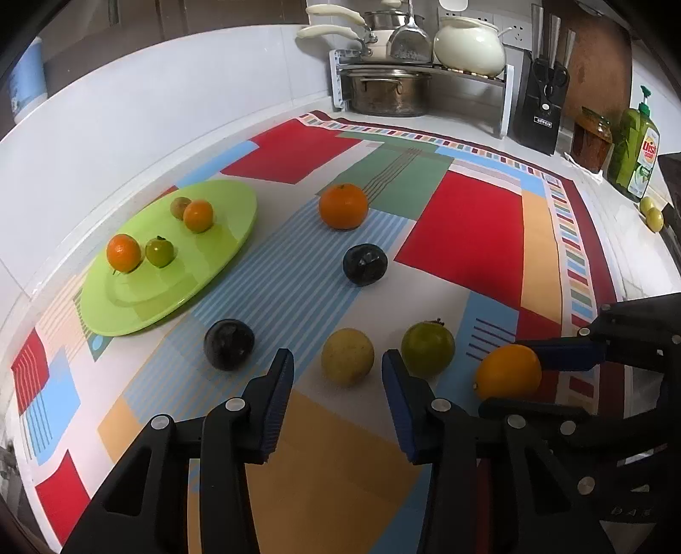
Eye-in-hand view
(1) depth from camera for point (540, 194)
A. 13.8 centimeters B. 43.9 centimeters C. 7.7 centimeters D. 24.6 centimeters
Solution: D
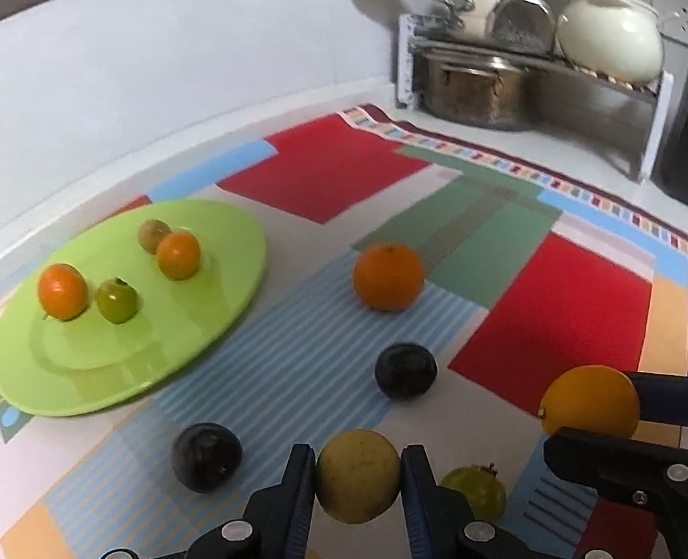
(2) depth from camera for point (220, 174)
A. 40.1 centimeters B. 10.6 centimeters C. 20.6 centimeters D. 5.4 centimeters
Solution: A
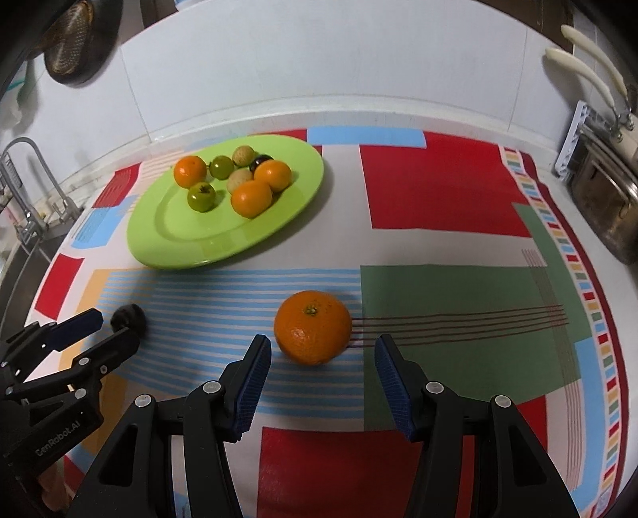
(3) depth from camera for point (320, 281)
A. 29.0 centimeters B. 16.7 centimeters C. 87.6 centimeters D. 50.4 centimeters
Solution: B
